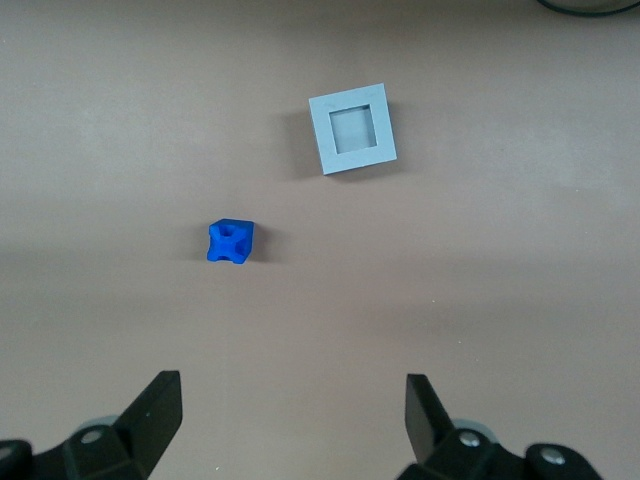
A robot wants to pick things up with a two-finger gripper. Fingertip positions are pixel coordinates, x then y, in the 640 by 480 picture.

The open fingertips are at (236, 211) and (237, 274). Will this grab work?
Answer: Yes

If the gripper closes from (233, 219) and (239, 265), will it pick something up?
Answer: Yes

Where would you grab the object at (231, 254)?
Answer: [[203, 239], [255, 244]]

